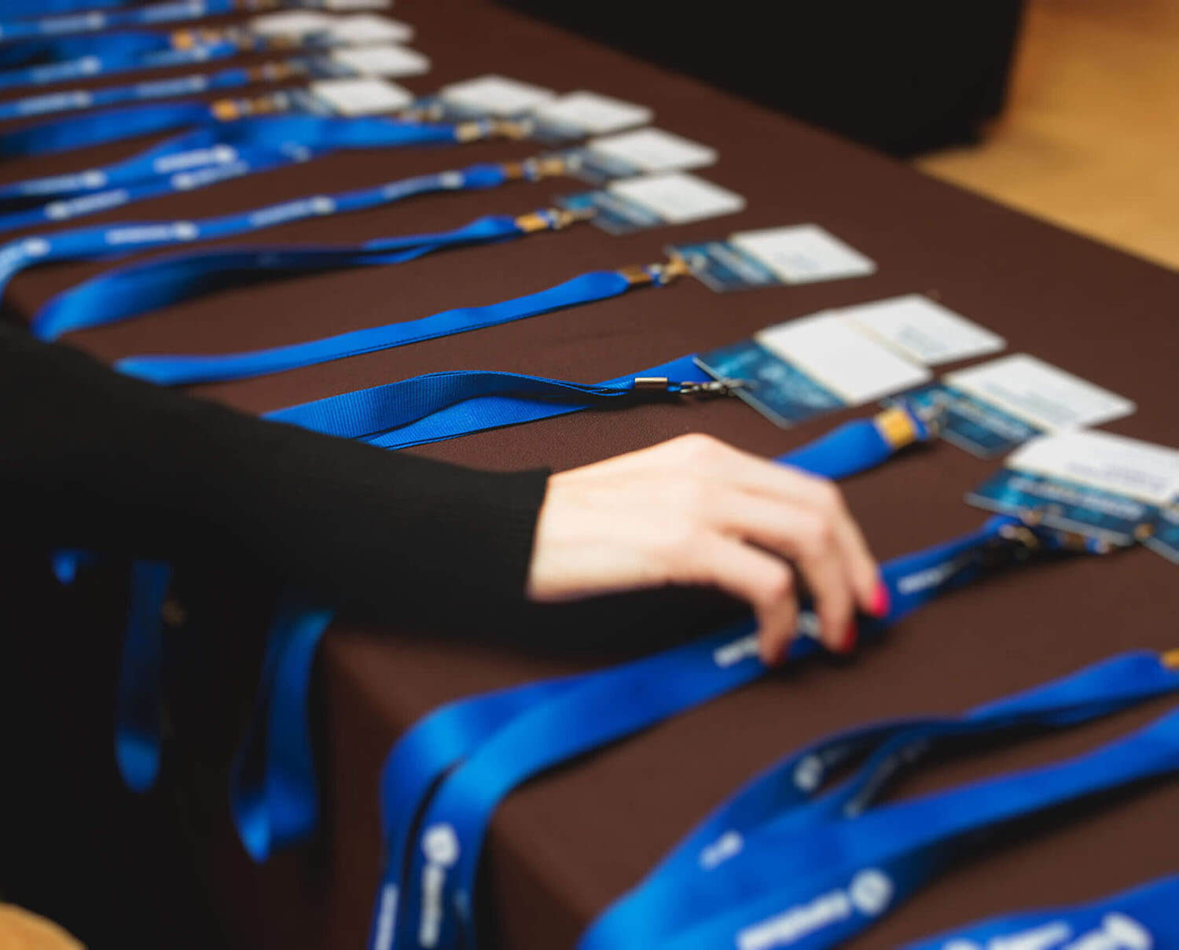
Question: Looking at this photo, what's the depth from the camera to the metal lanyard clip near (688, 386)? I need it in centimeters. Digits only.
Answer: 87.0

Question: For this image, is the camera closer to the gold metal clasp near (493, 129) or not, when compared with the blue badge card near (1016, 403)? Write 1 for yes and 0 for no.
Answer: 0

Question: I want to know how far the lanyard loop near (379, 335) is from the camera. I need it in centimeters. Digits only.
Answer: 92.8

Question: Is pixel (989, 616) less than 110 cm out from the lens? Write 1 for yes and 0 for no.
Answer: 1

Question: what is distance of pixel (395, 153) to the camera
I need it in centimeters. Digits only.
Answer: 120.1

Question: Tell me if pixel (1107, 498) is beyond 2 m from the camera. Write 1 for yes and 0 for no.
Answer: 0

